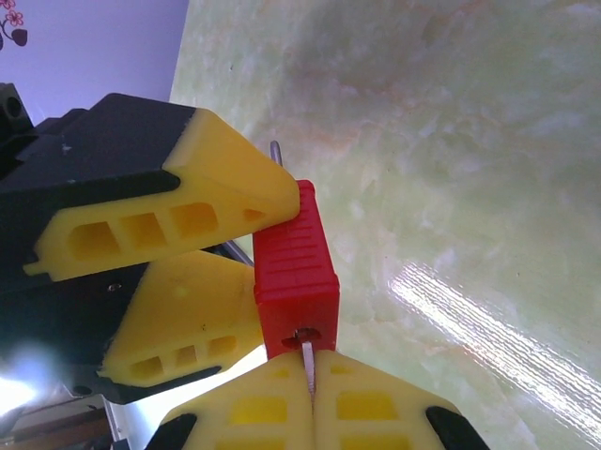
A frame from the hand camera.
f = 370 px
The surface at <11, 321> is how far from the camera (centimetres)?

9.9

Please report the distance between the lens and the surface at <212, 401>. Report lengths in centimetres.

6.8

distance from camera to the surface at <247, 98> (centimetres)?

40.8

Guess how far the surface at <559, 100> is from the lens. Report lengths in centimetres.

18.4

